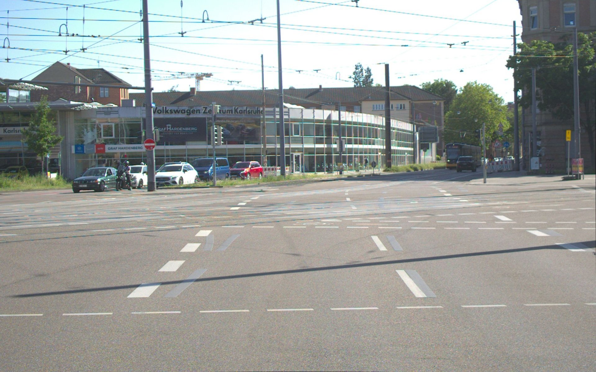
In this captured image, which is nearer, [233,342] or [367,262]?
[233,342]

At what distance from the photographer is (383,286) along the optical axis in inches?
531

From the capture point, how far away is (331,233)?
21714mm

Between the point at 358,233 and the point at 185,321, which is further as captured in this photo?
the point at 358,233

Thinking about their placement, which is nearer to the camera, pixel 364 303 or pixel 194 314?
pixel 194 314

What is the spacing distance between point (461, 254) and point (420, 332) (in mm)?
8093

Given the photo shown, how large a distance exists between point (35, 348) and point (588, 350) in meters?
4.66

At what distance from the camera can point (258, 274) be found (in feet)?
48.8

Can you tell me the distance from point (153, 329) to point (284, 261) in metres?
6.65

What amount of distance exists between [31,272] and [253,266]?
3211 millimetres

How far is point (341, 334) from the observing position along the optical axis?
9615 mm

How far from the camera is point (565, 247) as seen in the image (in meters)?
18.7

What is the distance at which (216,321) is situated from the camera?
10540mm

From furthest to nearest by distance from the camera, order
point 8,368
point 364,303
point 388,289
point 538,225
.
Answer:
point 538,225, point 388,289, point 364,303, point 8,368

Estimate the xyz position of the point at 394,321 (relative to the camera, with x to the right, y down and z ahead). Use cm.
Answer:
(98, 138, 1057)

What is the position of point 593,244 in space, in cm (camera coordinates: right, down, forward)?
(538, 113, 1923)

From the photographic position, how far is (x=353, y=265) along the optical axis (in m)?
16.1

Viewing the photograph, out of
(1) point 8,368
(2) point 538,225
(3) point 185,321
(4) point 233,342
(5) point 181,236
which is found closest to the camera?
(1) point 8,368

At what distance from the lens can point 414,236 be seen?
21.0m

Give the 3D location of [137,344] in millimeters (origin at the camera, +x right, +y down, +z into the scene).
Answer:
(-1355, 1382, 9094)

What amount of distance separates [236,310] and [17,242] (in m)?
9.61

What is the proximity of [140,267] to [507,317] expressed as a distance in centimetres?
668

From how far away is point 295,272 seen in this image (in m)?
15.0
